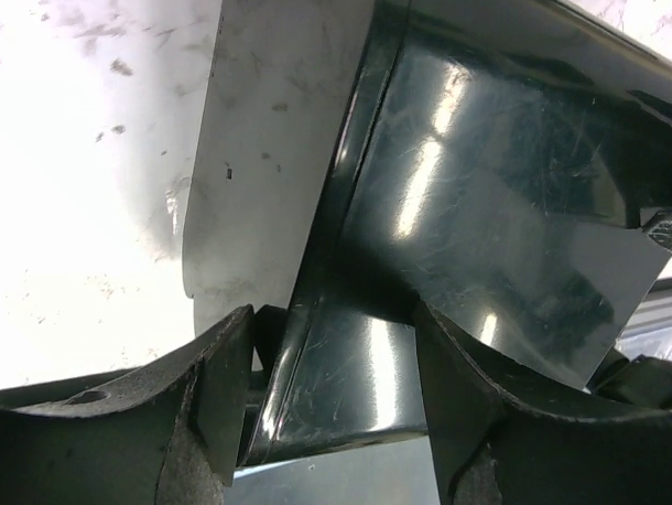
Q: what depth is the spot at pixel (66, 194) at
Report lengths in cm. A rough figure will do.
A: Looks like 25 centimeters.
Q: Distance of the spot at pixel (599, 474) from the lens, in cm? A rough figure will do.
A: 5 centimeters from the camera.
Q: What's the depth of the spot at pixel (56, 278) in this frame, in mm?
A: I'd estimate 276 millimeters.
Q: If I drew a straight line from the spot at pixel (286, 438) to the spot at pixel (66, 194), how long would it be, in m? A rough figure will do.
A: It's about 0.20 meters.
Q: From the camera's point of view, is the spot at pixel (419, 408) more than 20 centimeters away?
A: No
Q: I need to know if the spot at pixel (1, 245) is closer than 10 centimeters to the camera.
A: No
